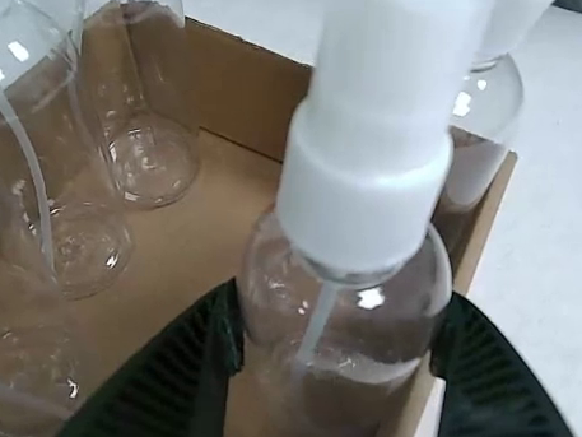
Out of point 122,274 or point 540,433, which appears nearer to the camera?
point 540,433

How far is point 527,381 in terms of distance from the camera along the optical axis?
96 millimetres

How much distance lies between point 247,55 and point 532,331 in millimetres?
151

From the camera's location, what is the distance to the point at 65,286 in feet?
0.700

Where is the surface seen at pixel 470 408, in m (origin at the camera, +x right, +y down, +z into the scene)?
(0.029, 0.031, 0.092)

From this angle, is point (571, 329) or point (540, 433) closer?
point (540, 433)

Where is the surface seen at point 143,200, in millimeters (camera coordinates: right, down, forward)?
(-61, -7, 239)

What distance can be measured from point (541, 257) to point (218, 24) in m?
0.209

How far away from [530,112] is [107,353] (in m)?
0.225

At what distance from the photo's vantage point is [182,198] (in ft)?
0.813

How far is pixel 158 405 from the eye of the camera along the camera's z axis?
0.317 ft

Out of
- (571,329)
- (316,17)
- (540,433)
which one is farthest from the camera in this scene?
(316,17)

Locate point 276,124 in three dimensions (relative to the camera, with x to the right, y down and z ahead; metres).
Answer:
(-0.006, -0.041, 0.248)

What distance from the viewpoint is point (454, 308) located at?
0.121 m

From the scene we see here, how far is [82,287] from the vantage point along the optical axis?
0.707 ft

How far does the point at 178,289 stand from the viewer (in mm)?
222

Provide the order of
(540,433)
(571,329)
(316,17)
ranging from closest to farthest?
(540,433) → (571,329) → (316,17)

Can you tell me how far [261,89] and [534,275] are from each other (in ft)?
0.436

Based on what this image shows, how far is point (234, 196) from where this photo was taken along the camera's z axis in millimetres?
251

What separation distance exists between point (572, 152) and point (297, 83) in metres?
0.139

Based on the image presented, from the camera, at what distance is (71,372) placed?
19.5cm

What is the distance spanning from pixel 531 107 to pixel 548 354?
0.137m

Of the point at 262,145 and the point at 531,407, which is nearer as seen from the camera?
the point at 531,407
